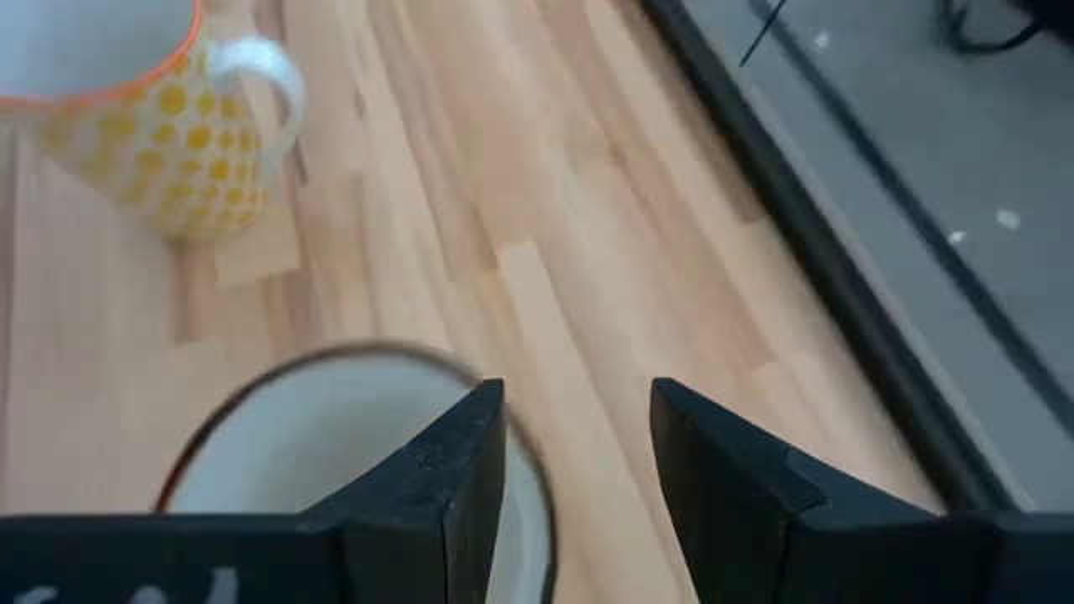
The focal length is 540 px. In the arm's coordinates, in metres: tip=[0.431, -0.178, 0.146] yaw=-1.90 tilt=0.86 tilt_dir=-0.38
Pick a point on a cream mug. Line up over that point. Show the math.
Cream mug: at (121, 91)
Spot straight below the gripper: (541, 507)
Error right in the image ≈ -0.152 m
Error up in the image ≈ 0.118 m
Image right, in the arm's axes = (cos(yaw), sin(yaw)) = (cos(-1.90), sin(-1.90)) = (-0.323, -0.946)
Image up, in the arm's axes = (-sin(yaw), cos(yaw)) = (0.946, -0.323)
Move = error right × image right + error up × image up = -0.152 × (-0.323, -0.946) + 0.118 × (0.946, -0.323) = (0.161, 0.106) m
Target = tip + move = (0.431, -0.178) + (0.161, 0.106) = (0.592, -0.072) m
Length of the move = √(0.161² + 0.106²) = 0.193 m
Lined up before moving (within 0.02 m)? 0.193 ≥ 0.02, so no
